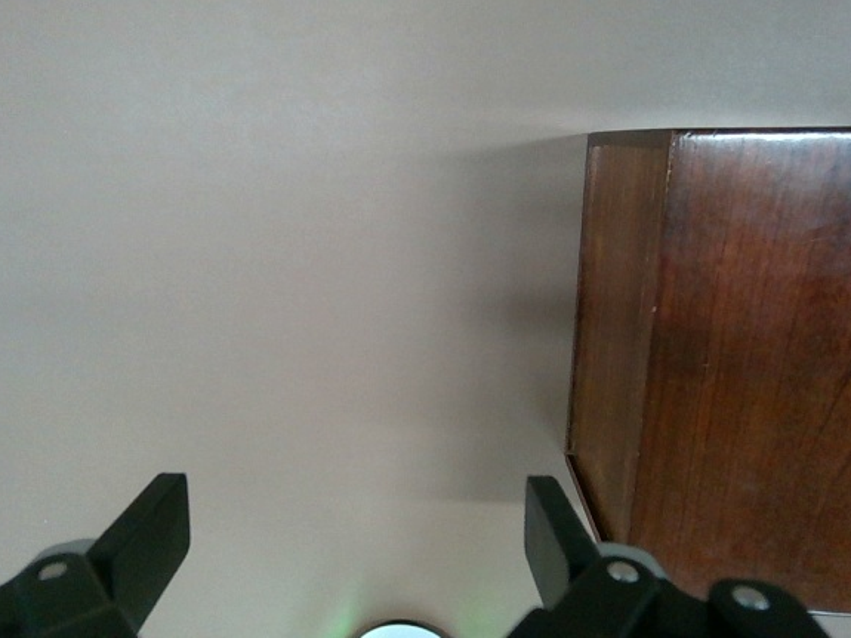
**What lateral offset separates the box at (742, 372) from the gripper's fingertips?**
About 9 inches to the right.

